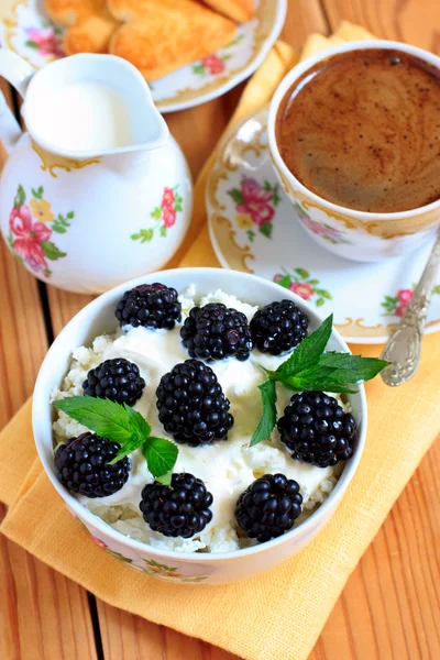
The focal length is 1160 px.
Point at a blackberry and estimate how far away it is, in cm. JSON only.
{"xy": [194, 405], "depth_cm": 40.4}
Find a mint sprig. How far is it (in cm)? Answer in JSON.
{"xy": [314, 374], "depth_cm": 41.6}
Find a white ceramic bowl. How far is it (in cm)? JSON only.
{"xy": [145, 552], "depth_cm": 40.1}
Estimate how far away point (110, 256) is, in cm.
49.7
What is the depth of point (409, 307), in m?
0.51
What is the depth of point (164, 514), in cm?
39.3
